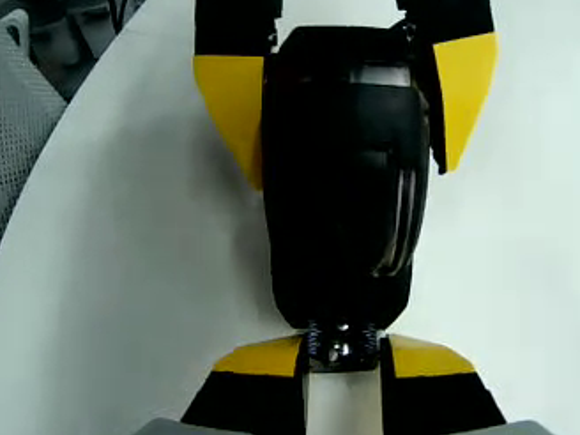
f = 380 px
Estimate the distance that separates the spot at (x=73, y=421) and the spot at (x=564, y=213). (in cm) 24
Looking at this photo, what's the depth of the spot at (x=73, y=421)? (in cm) 12
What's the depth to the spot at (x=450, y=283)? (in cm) 14
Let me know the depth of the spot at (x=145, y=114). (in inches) 8
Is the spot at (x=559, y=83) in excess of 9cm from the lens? yes
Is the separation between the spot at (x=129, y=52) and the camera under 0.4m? yes
